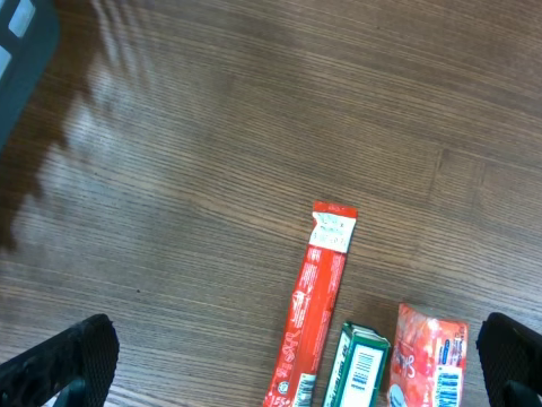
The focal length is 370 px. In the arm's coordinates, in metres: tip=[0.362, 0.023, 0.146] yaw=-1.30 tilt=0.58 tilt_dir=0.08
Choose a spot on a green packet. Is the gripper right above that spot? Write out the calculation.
Green packet: at (363, 348)
Where the gripper would land: (270, 278)
Gap right in the image ~ 0.055 m
Gap up in the image ~ -0.040 m
Image right, in the arm's axes = (cos(yaw), sin(yaw)) = (cos(-1.30), sin(-1.30)) = (0.267, -0.964)
Image up, in the arm's axes = (-sin(yaw), cos(yaw)) = (0.964, 0.267)
Move = gap right * image right + gap up * image up = 0.055 * (0.267, -0.964) + (-0.040) * (0.964, 0.267) = (-0.024, -0.064) m
Target = tip + move = (0.362, 0.023) + (-0.024, -0.064) = (0.338, -0.041) m
Distance to move = sqrt((-0.024)**2 + (-0.064)**2) = 0.068 m
Lined up (within 0.02 m)? 0.068 >= 0.02, so no
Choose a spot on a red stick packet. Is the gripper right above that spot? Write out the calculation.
Red stick packet: at (335, 216)
Where the gripper would land: (270, 278)
Gap right in the image ~ 0.044 m
Gap up in the image ~ 0.042 m
Image right, in the arm's axes = (cos(yaw), sin(yaw)) = (cos(-1.30), sin(-1.30)) = (0.267, -0.964)
Image up, in the arm's axes = (-sin(yaw), cos(yaw)) = (0.964, 0.267)
Move = gap right * image right + gap up * image up = 0.044 * (0.267, -0.964) + 0.042 * (0.964, 0.267) = (0.052, -0.031) m
Target = tip + move = (0.362, 0.023) + (0.052, -0.031) = (0.414, -0.008) m
Distance to move = sqrt(0.052**2 + (-0.031)**2) = 0.061 m
Lined up (within 0.02 m)? 0.061 >= 0.02, so no
